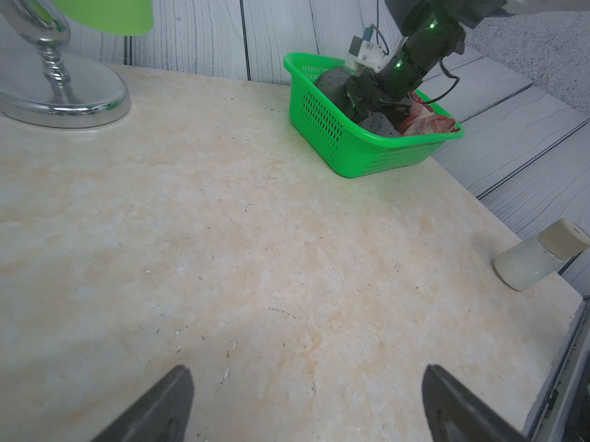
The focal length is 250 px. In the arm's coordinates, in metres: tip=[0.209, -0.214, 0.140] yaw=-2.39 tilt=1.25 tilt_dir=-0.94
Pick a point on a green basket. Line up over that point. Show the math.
Green basket: at (321, 125)
Going straight down, the gripper lands at: (237, 422)
Gap right in the picture: about 0.067 m
Gap up in the picture: about 0.374 m
Picture right, in the arm's axes = (cos(yaw), sin(yaw)) = (cos(-2.39), sin(-2.39)) = (-0.731, -0.683)
Picture up, in the arm's axes = (-sin(yaw), cos(yaw)) = (0.683, -0.731)
Move = gap right * picture right + gap up * picture up = 0.067 * (-0.731, -0.683) + 0.374 * (0.683, -0.731) = (0.206, -0.319) m
Target = tip + move = (0.209, -0.214) + (0.206, -0.319) = (0.415, -0.533) m
Length of the move = sqrt(0.206^2 + (-0.319)^2) = 0.380 m
Already lined up (within 0.02 m)? 0.380 >= 0.02, so no
